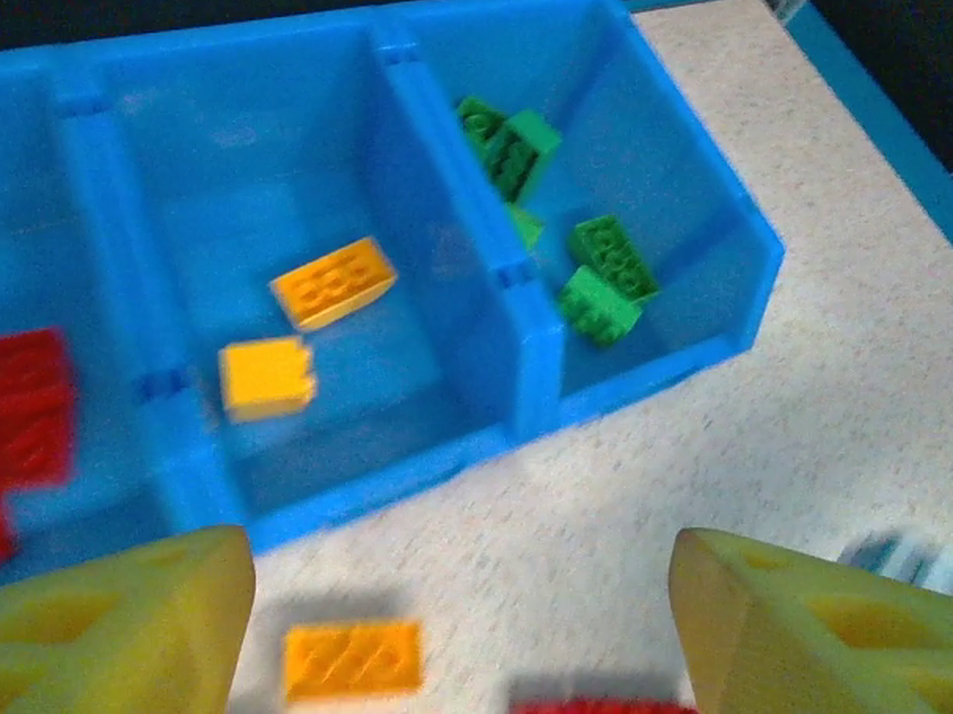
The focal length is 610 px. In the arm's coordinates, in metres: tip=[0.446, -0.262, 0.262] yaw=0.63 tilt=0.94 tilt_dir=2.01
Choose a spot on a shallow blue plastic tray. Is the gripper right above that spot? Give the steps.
Shallow blue plastic tray: at (537, 352)
Spot straight below the gripper: (341, 603)
Error right in the picture ~ 0.069 m
Error up in the picture ~ 0.100 m
Picture right, in the arm's axes = (cos(yaw), sin(yaw)) = (cos(0.63), sin(0.63)) = (0.808, 0.589)
Picture up, in the arm's axes = (-sin(yaw), cos(yaw)) = (-0.589, 0.808)
Move = error right * picture right + error up * picture up = 0.069 * (0.808, 0.589) + 0.100 * (-0.589, 0.808) = (-0.003, 0.121) m
New position = tip + move = (0.446, -0.262) + (-0.003, 0.121) = (0.443, -0.141) m
Distance to move = sqrt((-0.003)**2 + 0.121**2) = 0.121 m
Lined up (within 0.02 m)? 0.121 >= 0.02, so no
